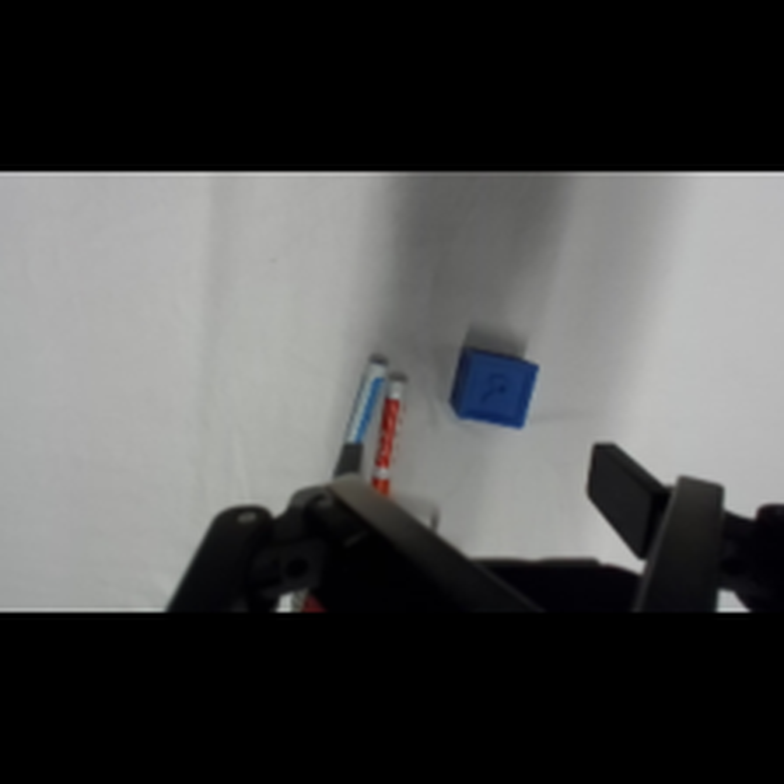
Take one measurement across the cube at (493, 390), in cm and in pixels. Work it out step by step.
Physical span ≈ 5.3 cm
Edge pixels: (486, 420), (502, 355)
Apparent span = sqrt((502 - 486)^2 + (420 - 355)^2) = 67 px
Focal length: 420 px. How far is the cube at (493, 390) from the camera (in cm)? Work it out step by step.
Distance from the camera = focal length * physical span / apparent span = 420 * 5.3 / 67 = 33.2 cm
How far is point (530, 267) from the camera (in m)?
0.370
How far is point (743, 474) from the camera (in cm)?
40.8
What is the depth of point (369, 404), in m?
0.378
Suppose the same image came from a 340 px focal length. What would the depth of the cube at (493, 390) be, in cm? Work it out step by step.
Distance from the camera = focal length * physical span / apparent span = 340 * 5.3 / 67 = 26.9 cm
